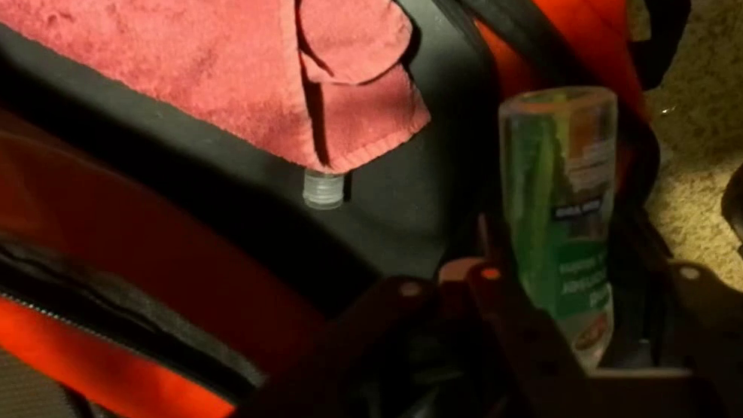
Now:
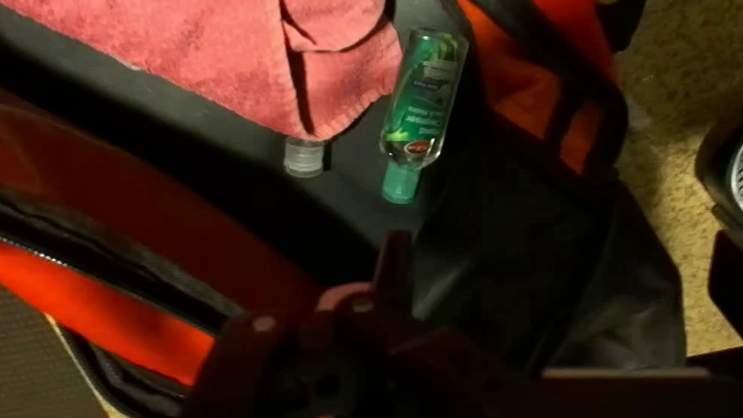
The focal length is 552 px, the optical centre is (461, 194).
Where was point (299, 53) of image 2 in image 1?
[317, 84]
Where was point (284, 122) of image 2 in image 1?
[297, 152]
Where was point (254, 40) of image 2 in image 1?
[269, 69]
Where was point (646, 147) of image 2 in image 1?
[670, 184]
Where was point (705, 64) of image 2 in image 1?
[734, 101]
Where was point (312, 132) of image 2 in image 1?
[327, 164]
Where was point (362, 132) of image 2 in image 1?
[381, 166]
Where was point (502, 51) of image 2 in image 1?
[527, 86]
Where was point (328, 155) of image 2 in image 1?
[348, 188]
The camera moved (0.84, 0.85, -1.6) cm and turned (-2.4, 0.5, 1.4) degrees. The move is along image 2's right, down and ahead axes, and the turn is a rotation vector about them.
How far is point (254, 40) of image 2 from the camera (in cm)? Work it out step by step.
Match in image 1: (269, 69)
Lens distortion: small
Corrected for the turn = (269, 69) rotated by (2.4, -0.5, -1.4) degrees = (258, 49)
Disparity in y = 49 - 40 = 9 px, too small to triangulate
Depth by eye ≈ 26.7 cm
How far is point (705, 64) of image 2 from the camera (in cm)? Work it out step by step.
Match in image 1: (734, 101)
Lens distortion: small
Corrected for the turn = (734, 101) rotated by (2.4, -0.5, -1.4) degrees = (728, 71)
Disparity in x = 728 - 705 = 23 px
Pixels from centre = 728 - 461 = 267 px
Depth = (focal length × move right - pixels from centre × move ahead) / disparity = (552 × 0.84 - 267 × (-1.6)) / 23 = (463.68 - (-427.2)) / 23 = 890.88 / 23 = 38.7 cm
